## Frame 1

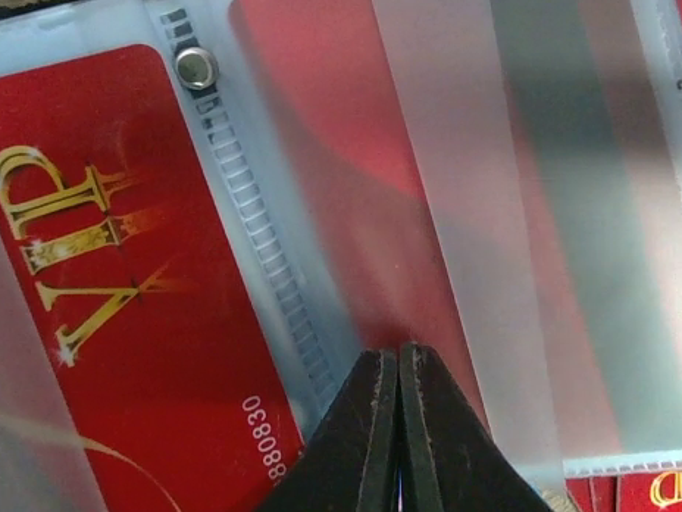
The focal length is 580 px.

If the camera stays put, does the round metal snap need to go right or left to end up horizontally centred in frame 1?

right

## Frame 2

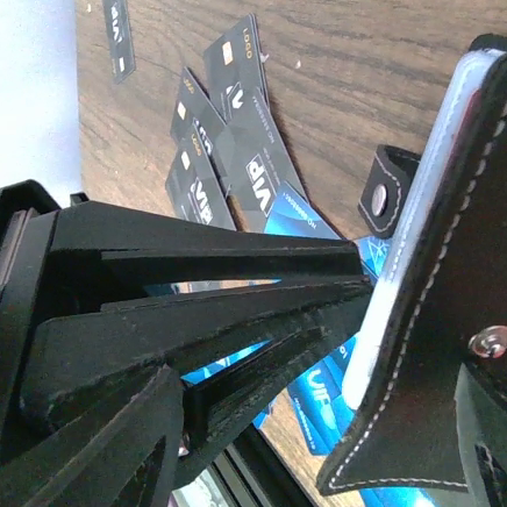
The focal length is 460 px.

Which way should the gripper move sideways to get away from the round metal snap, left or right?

left

